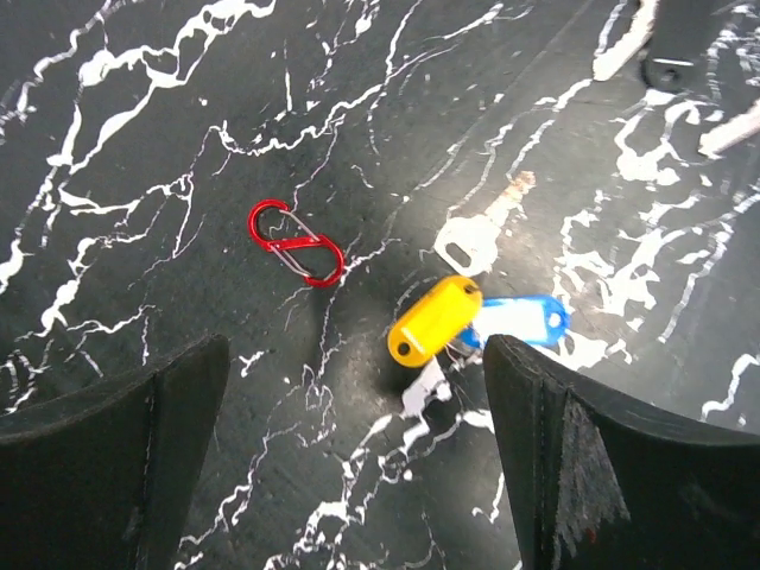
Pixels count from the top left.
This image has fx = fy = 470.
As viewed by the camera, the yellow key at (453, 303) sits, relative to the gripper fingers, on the right.
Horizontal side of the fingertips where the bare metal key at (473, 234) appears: right
